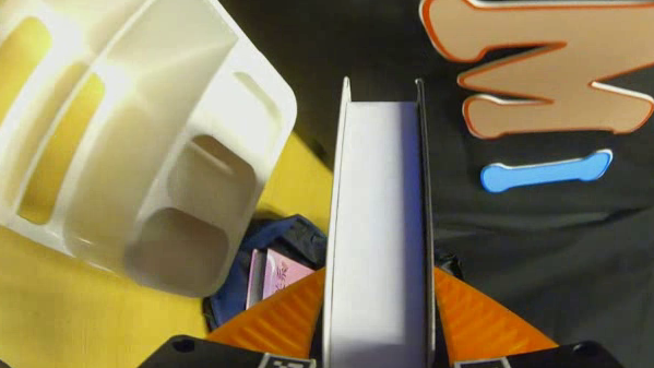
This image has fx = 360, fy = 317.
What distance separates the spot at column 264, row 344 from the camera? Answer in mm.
92 millimeters.
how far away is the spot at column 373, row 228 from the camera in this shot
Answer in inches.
4.8 inches.
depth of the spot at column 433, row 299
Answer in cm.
10.2 centimeters.
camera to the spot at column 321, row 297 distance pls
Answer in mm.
117 millimeters.
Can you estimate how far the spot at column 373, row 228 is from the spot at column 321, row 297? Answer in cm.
3.3 centimeters.
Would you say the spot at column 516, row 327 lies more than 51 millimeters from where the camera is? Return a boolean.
True
